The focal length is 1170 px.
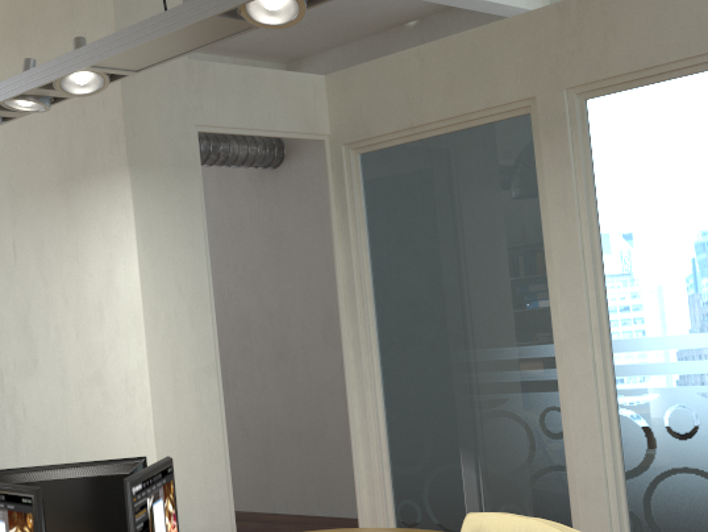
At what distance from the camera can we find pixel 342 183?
25.6 feet

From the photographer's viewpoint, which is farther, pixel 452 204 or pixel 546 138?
pixel 452 204

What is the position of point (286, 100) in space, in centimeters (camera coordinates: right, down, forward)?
(-42, -103, 755)

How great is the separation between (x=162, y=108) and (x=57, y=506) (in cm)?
279

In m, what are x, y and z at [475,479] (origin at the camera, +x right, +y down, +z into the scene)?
(0.69, 1.27, 7.35)

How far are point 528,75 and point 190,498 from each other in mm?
2992

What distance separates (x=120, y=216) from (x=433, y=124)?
6.68ft

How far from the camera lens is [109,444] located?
258 inches

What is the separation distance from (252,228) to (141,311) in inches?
229

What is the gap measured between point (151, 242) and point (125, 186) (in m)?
0.35

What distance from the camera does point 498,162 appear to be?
7251 mm

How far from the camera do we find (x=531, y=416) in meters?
7.14

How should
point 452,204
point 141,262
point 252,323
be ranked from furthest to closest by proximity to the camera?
1. point 252,323
2. point 452,204
3. point 141,262

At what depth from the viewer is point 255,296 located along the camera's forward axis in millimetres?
12137

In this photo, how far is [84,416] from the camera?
6.69 meters

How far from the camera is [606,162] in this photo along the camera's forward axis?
6.88m

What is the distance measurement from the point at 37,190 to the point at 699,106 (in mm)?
3539

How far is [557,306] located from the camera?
6959 mm

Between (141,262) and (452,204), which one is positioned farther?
(452,204)

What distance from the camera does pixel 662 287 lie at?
6.71 meters

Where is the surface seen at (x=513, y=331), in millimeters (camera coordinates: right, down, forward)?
(873, 380, 7199)

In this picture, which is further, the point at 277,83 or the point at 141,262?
the point at 277,83

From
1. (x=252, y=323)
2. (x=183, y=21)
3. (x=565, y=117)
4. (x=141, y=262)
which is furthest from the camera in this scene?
(x=252, y=323)
